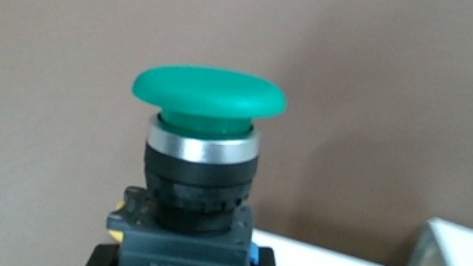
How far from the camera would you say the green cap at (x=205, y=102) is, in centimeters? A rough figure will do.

13 cm

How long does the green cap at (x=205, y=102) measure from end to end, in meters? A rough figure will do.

0.04 m

